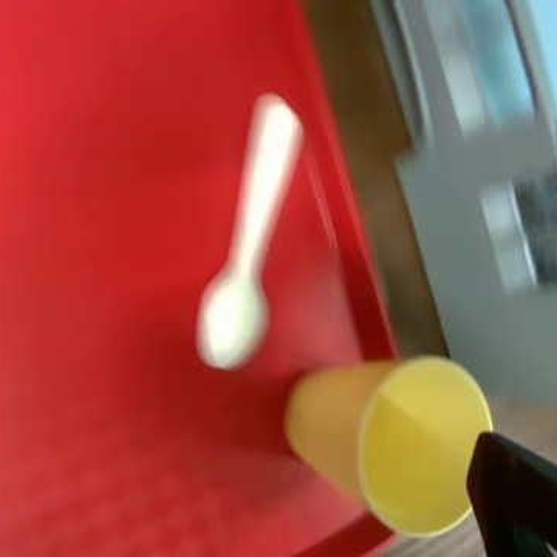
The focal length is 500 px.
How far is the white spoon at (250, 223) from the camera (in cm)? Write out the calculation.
Actual size ≈ 16.6 cm
Edges: (223, 368), (275, 95)
Apparent size = √((275 - 223)² + (368 - 95)²) = 278 px
Distance from the camera = focal length · actual size / apparent size = 500 · 16.6 / 278 = 29.9 cm
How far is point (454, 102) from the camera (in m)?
0.29
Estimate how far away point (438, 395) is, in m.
0.25
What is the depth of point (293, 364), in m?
0.29
